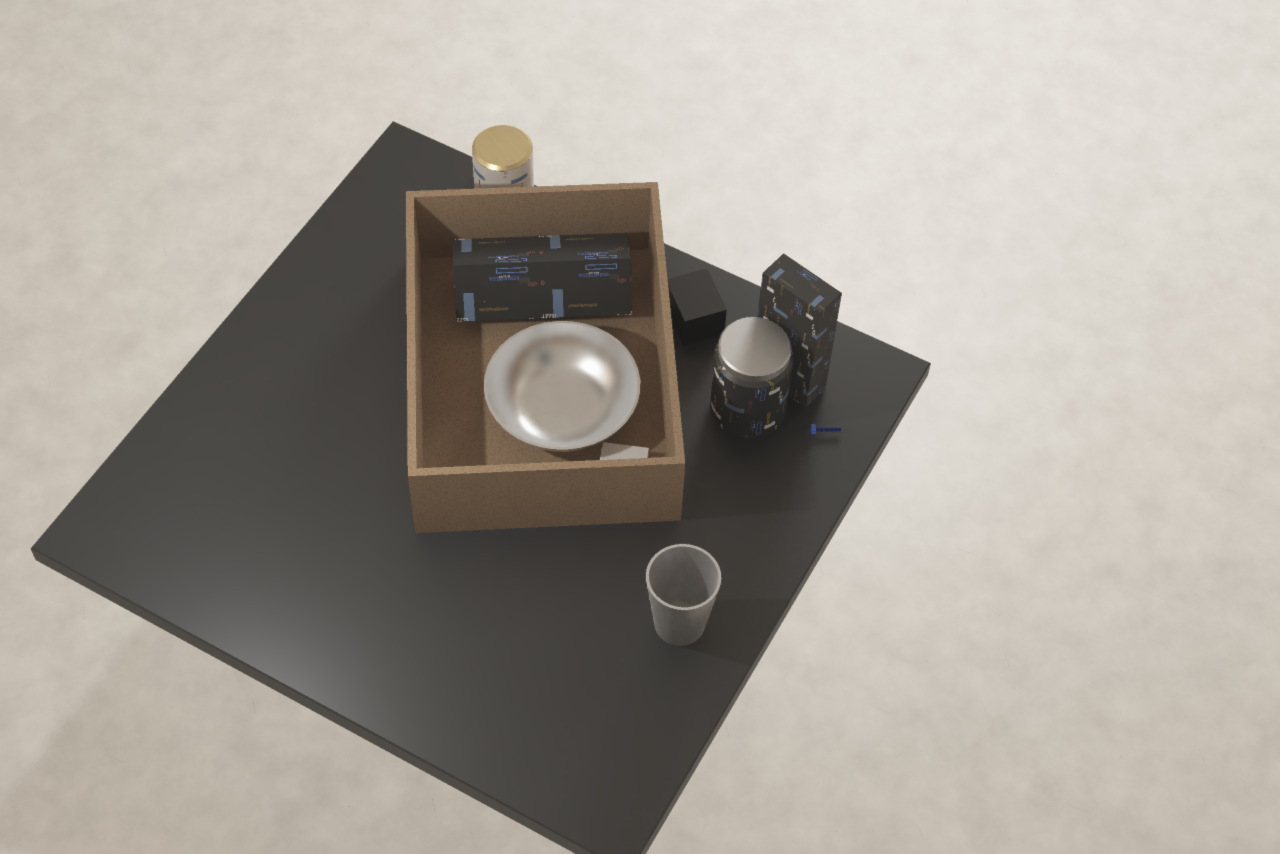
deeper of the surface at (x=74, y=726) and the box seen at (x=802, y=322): the surface at (x=74, y=726)
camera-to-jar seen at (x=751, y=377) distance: 7.4 feet
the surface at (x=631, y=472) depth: 7.2 feet
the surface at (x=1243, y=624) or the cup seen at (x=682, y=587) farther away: the surface at (x=1243, y=624)
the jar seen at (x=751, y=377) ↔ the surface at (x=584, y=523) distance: 0.8 feet
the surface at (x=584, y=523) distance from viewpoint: 7.5 feet
